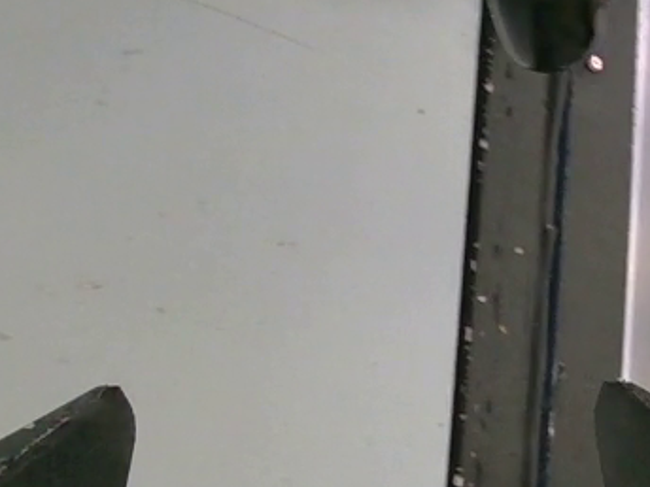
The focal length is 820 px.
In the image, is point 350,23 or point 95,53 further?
point 350,23

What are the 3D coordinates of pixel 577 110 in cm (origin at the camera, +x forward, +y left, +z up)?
(47.5, -14.8, 7.8)

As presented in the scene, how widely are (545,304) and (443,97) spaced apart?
0.128m

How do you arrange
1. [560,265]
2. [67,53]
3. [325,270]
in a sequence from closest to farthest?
[67,53]
[325,270]
[560,265]

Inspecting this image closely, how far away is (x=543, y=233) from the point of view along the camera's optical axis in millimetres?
454

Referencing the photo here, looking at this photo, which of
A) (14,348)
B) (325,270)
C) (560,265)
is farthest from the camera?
(560,265)

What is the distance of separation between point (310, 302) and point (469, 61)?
165 millimetres

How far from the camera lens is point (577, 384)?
1.489 ft

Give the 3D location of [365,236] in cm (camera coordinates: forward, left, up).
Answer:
(39.7, -2.0, 0.3)

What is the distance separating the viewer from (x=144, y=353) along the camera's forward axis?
336 millimetres

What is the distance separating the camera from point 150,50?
352mm

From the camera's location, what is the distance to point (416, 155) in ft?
1.372

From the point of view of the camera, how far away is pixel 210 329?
352mm

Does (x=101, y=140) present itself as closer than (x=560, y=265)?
Yes

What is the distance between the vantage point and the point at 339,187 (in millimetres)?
392

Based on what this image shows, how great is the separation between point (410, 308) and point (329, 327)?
0.159 feet

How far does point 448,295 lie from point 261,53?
0.498 ft

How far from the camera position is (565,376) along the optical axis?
45.0cm

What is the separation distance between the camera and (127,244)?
0.338m

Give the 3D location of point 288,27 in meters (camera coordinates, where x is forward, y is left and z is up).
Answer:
(0.388, 0.016, 0.100)

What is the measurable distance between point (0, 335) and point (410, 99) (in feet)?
0.743

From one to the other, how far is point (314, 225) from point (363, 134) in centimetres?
5.4

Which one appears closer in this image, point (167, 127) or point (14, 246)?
point (14, 246)
